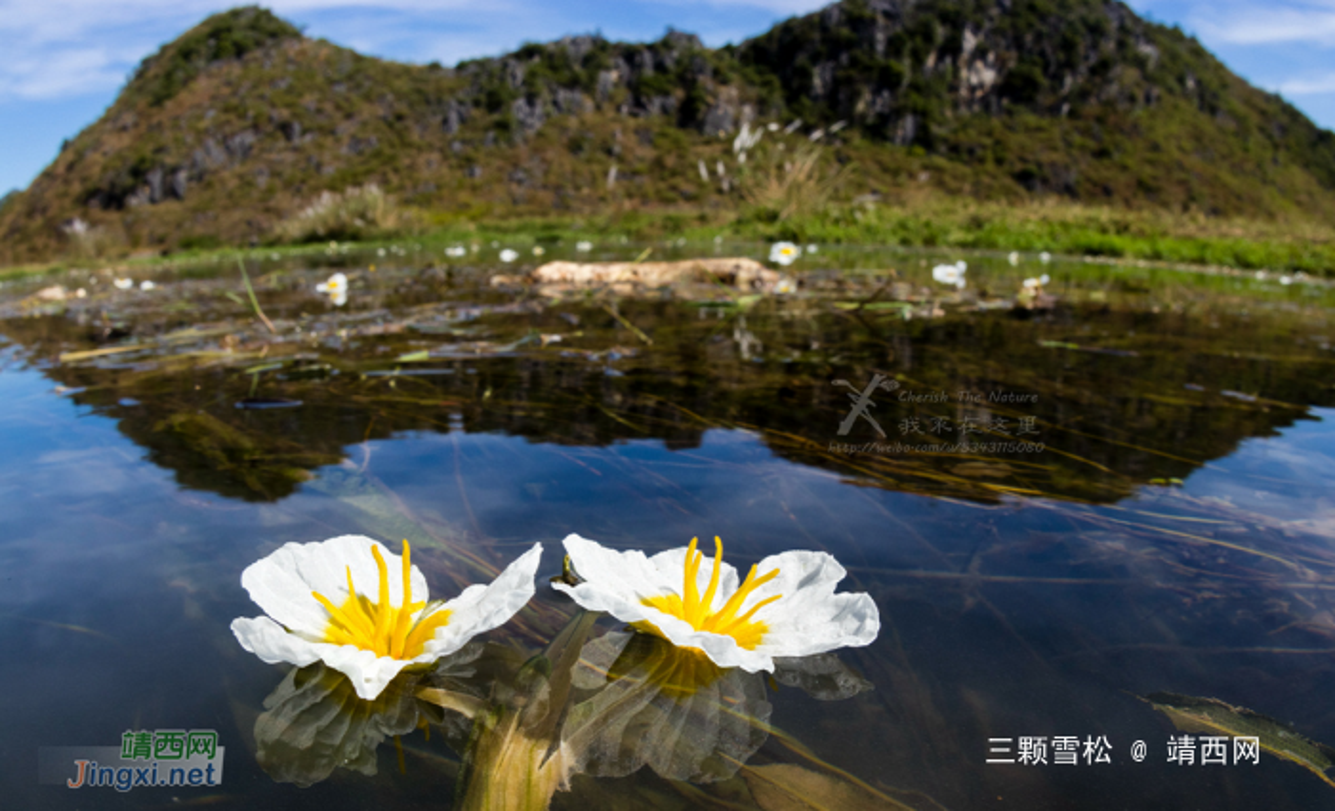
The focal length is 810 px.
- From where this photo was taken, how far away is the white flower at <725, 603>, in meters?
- About 0.151 m.
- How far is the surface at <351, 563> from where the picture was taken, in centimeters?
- The camera is 14.7 cm from the surface at <351, 563>.
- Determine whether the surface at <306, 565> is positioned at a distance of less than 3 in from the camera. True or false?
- False.
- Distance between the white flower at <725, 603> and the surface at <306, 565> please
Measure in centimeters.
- Roughly 7.5 cm in a straight line.
